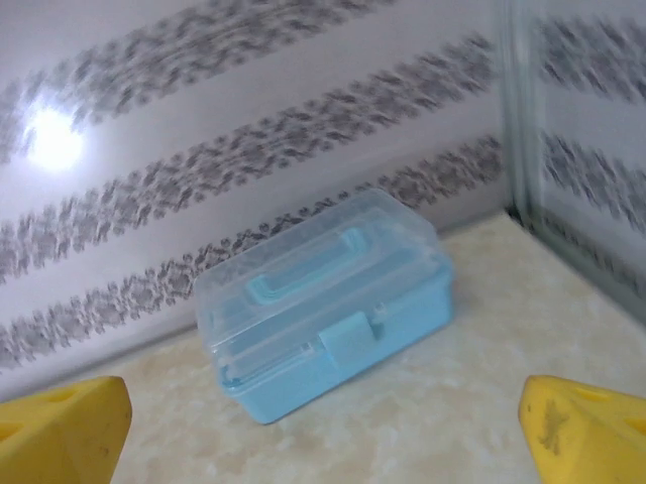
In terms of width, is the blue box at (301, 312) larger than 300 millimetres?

no

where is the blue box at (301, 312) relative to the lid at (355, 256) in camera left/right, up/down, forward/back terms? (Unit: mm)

53 millimetres to the left, 51 millimetres down, 25 millimetres back

